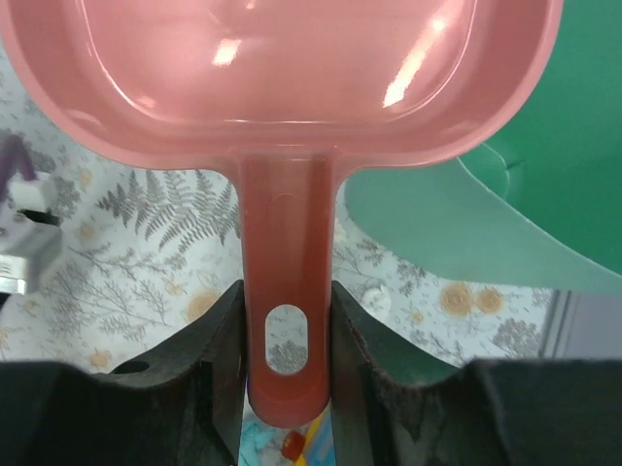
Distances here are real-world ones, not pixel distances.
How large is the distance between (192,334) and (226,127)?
6.9cm

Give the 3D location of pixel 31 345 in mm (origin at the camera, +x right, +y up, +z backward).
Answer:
(-283, -114, -407)

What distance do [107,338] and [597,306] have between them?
56.8 centimetres

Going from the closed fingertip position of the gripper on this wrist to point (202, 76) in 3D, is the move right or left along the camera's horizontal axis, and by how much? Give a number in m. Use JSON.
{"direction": "left", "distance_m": 0.026}

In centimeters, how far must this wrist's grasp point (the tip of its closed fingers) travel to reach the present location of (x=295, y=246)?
3.5

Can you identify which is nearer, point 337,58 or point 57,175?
point 337,58

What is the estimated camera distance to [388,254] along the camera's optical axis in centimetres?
48.4

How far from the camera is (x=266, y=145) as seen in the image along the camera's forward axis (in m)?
0.113

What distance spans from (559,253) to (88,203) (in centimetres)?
42.3

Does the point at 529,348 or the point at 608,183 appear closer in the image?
the point at 608,183

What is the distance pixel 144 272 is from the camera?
0.435 m

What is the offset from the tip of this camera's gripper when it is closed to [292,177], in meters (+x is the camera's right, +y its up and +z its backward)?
(0.003, 0.035, 0.036)

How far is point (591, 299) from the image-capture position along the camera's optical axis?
52.5cm

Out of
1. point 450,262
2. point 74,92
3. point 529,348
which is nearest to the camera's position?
point 74,92

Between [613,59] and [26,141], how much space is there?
56.1 centimetres

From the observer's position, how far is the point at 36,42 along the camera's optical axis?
0.337ft

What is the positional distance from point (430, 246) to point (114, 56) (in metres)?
0.293

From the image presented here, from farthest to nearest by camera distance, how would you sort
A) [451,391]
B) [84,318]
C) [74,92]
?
1. [84,318]
2. [74,92]
3. [451,391]

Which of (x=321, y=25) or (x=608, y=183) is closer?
(x=321, y=25)

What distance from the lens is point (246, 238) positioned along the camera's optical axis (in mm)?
117

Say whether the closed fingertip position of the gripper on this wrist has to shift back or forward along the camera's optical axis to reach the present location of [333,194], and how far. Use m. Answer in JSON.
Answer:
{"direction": "back", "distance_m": 0.034}

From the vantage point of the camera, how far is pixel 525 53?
0.369 feet

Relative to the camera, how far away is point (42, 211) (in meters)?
0.239

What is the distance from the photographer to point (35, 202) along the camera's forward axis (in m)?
0.241

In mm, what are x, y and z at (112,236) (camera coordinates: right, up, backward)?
(-211, -4, -433)

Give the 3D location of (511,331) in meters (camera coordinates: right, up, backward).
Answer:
(0.233, -0.115, -0.498)

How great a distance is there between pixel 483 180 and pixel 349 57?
425 millimetres
